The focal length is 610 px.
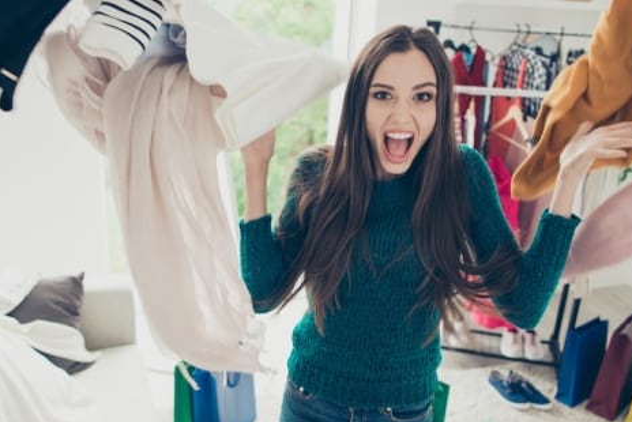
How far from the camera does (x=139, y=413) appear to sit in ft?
6.14

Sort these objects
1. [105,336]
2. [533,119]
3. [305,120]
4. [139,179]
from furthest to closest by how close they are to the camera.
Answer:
[305,120], [533,119], [105,336], [139,179]

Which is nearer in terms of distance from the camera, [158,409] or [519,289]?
[519,289]

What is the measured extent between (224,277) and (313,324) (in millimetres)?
327

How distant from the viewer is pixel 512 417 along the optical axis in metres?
2.48

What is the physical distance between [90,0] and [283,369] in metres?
2.17

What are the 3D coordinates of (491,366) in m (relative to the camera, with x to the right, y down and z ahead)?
(0.80, 0.72, 2.84)

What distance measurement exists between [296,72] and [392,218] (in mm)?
365

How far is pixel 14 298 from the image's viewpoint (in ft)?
6.59

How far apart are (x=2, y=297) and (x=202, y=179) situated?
1.49 meters

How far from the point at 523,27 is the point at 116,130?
9.00 feet

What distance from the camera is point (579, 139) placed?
110 cm

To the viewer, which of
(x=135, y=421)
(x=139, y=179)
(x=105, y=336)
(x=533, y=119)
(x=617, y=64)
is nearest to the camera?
(x=139, y=179)

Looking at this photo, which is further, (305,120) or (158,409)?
(305,120)

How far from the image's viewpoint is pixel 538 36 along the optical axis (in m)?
3.09

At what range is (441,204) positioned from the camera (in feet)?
3.62

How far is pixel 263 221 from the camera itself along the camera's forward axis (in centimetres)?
104

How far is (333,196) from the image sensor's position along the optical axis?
1103mm

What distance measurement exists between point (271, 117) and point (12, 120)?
206 centimetres

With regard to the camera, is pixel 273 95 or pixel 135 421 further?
pixel 135 421

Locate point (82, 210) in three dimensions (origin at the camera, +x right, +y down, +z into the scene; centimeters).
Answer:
(-107, 0, 271)

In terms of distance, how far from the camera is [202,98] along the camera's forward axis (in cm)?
83

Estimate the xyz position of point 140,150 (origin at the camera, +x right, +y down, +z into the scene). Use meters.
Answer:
(-0.24, -0.08, 0.82)
